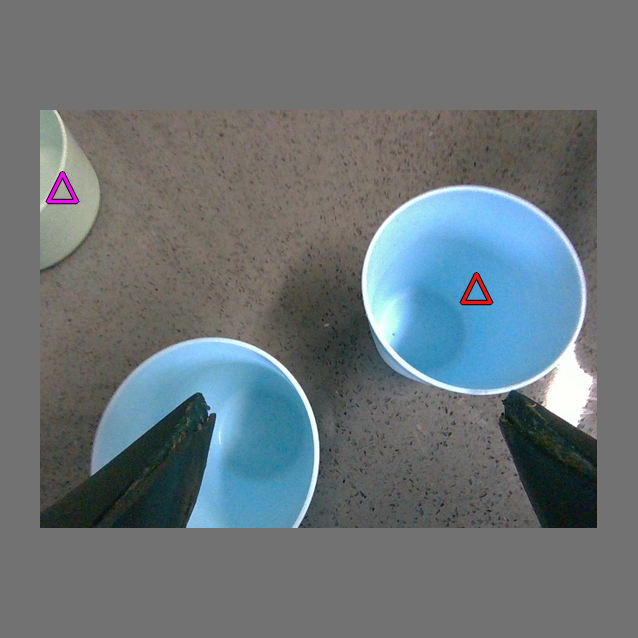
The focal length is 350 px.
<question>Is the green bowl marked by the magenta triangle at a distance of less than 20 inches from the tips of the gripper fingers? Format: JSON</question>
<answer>{"answer": true}</answer>
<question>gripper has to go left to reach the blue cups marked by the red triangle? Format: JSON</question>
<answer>{"answer": false}</answer>
